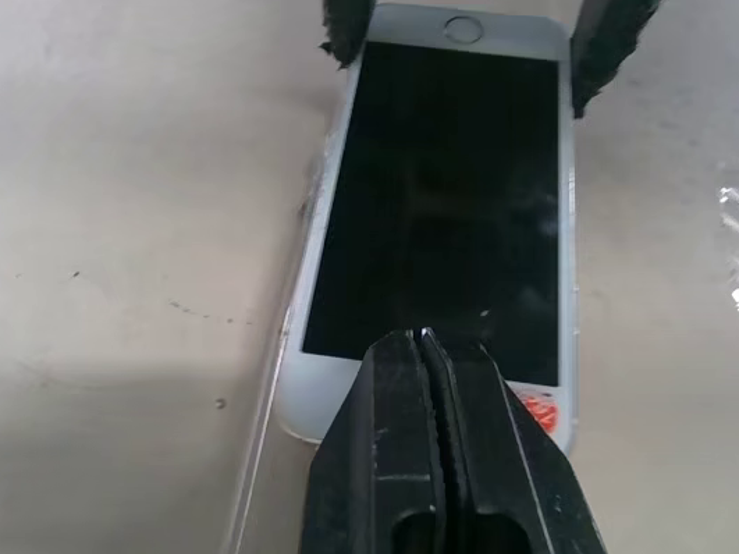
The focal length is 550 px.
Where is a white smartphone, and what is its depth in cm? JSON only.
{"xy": [441, 219], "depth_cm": 11.5}
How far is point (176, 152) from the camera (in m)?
0.133
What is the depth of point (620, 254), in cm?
12.7
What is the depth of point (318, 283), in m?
0.108
